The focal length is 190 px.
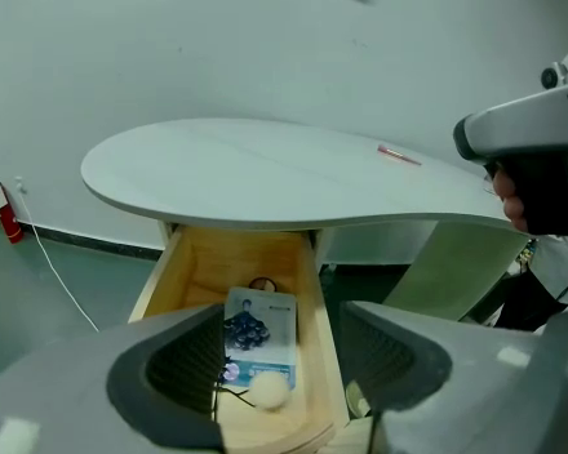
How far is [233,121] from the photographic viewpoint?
487 mm

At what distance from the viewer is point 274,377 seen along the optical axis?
224 millimetres

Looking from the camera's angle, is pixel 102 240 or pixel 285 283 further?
pixel 102 240

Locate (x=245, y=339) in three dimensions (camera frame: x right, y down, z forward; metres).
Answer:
(-0.055, 0.166, 0.264)

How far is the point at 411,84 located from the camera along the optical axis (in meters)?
0.54

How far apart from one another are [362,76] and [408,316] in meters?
0.74

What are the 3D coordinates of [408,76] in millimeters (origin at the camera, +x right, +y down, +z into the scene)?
(462, -540, 518)

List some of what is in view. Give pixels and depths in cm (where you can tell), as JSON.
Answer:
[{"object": "small cream ball", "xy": [269, 390]}, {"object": "printed card", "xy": [258, 330], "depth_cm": 27.5}]

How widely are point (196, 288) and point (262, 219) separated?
0.26 m

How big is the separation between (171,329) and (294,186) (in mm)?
155

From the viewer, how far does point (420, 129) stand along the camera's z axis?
0.64 meters

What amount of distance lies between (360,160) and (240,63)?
0.50m

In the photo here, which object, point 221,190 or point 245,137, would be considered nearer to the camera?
point 221,190

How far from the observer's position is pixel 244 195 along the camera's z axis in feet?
0.52

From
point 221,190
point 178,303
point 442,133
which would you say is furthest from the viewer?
point 442,133

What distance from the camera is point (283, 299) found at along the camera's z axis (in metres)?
0.32

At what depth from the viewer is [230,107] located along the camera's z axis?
0.56 metres

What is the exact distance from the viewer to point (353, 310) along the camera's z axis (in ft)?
0.34
